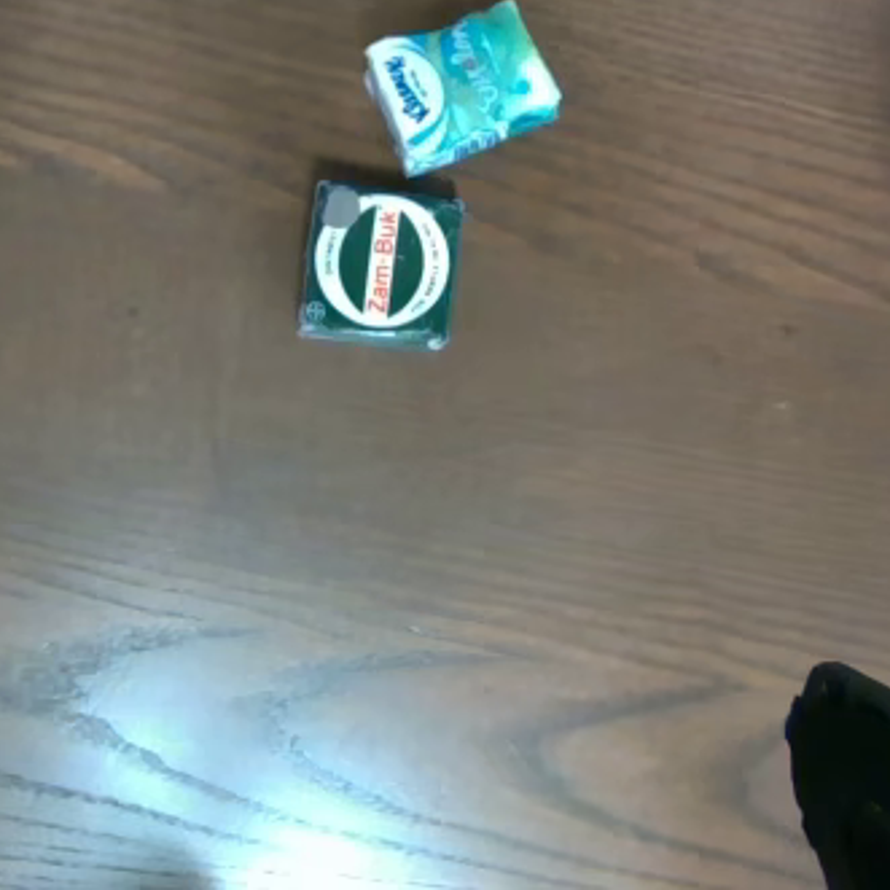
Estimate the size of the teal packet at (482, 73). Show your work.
True span ≈ 6.9 cm
Edges: (385, 116), (536, 51)
Apparent span = √((536 - 385)² + (116 - 51)²) = 164 px
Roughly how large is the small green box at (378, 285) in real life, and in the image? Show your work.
True span ≈ 6.3 cm
Edges: (371, 342), (390, 193)
Apparent span = √((390 - 371)² + (342 - 193)²) = 150 px
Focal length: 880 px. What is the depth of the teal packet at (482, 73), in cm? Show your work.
Distance from the camera = focal length × true span / apparent span = 880 × 6.9 / 164 = 37.0 cm
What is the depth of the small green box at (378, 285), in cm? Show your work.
Distance from the camera = focal length × true span / apparent span = 880 × 6.3 / 150 = 37.0 cm
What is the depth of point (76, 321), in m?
0.372
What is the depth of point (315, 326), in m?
0.359
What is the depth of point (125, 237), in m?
0.377
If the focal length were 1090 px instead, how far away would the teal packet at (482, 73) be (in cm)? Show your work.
Distance from the camera = focal length × true span / apparent span = 1090 × 6.9 / 164 = 45.9 cm
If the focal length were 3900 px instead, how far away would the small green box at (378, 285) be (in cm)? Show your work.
Distance from the camera = focal length × true span / apparent span = 3900 × 6.3 / 150 = 163.8 cm
